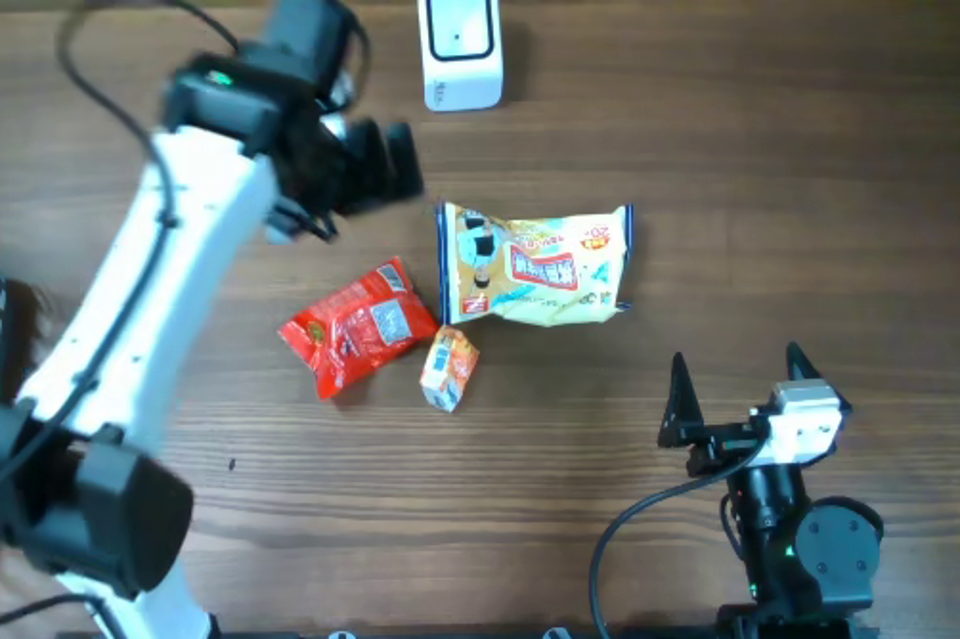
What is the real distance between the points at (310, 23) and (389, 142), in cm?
15.1
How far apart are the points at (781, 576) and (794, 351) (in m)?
0.203
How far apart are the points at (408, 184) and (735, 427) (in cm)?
32.0
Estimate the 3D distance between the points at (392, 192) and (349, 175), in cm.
3.6
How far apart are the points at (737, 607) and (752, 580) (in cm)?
5.0
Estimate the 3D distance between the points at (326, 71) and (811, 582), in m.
0.475
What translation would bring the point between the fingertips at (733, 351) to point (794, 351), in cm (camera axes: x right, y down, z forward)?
4.8, 0.0, -1.1
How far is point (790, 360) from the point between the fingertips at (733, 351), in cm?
4.9
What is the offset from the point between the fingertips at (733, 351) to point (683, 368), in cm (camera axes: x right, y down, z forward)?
-4.9, 1.4, -2.0
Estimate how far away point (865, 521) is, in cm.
59.5
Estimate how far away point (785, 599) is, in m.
0.669
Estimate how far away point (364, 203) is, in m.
0.665
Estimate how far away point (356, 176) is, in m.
0.666
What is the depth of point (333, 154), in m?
0.624
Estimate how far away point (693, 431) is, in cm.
68.7
